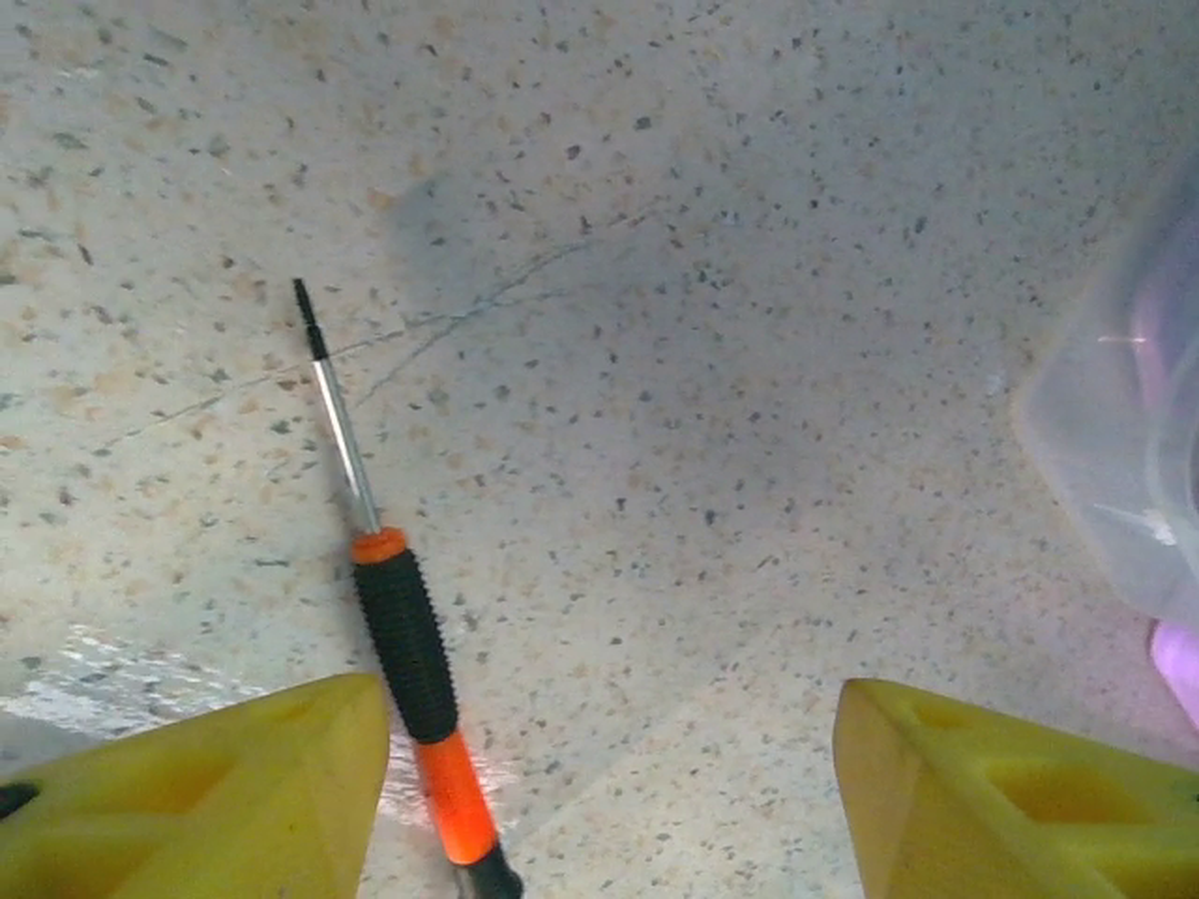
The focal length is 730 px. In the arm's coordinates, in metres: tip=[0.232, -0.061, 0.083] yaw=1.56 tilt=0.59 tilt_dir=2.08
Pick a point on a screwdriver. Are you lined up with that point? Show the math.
Screwdriver: pixel (394, 598)
Where the gripper would land: (436, 551)
Offset right in the image ≈ -0.011 m
Offset up in the image ≈ -0.005 m
Image right, in the arm's axes = (cos(yaw), sin(yaw)) = (cos(1.56), sin(1.56)) = (0.011, 1.000)
Image up, in the arm's axes = (-sin(yaw), cos(yaw)) = (-1.000, 0.011)
Move = offset right * image right + offset up * image up = -0.011 * (0.011, 1.000) + (-0.005) * (-1.000, 0.011) = (0.005, -0.011) m
New position = tip + move = (0.232, -0.061) + (0.005, -0.011) = (0.237, -0.072) m
Distance to move = sqrt(0.005^2 + (-0.011)^2) = 0.012 m
Lined up (within 0.02 m)? 0.012 < 0.02, so yes
